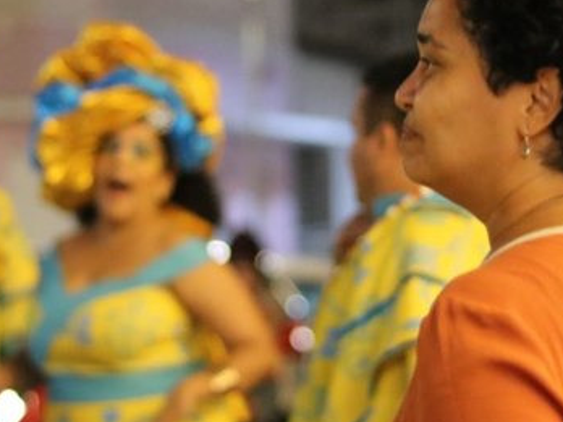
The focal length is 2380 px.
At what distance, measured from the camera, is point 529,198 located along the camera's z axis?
9.68ft

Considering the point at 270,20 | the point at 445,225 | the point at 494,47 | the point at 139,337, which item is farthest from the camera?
the point at 270,20

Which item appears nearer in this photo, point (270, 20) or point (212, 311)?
point (212, 311)

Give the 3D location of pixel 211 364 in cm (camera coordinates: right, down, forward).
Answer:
(-21, 46, 716)

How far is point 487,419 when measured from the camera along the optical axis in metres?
2.69

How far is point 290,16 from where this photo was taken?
39129 millimetres

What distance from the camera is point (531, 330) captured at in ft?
8.93

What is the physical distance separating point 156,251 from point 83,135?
613 millimetres

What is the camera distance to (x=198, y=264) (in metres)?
7.16

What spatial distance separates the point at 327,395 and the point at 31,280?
3859 mm

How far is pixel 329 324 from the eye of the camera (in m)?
5.10

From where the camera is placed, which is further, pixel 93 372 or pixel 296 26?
pixel 296 26

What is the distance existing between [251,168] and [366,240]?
103 feet

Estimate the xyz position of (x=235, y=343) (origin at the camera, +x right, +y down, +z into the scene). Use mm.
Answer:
(-137, 396, 7105)

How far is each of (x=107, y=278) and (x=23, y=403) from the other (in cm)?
557

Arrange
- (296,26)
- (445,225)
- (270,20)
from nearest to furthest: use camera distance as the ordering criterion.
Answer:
(445,225), (270,20), (296,26)

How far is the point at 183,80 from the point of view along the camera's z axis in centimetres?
771

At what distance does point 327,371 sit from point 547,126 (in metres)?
2.19

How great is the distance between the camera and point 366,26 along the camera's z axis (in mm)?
49224

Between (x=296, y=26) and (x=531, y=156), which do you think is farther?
(x=296, y=26)

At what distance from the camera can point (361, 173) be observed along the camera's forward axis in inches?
220

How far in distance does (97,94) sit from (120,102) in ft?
0.30

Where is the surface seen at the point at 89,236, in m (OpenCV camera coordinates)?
(-0.60, 0.08, 7.42)
